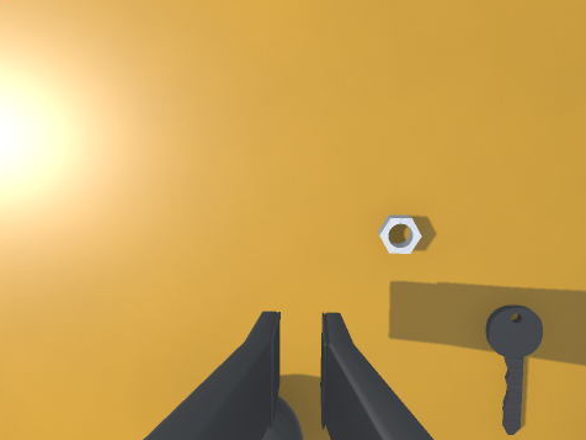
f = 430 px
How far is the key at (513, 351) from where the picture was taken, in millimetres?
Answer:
Roughly 157mm.
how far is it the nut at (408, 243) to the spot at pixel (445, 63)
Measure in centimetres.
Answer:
I get 6.3cm.
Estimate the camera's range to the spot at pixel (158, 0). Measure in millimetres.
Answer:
Maybe 150mm.
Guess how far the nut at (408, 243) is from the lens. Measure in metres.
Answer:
Looks like 0.152m.
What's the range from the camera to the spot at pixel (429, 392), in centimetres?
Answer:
16.6cm, roughly.
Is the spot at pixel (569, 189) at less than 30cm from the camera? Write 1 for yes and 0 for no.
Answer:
1
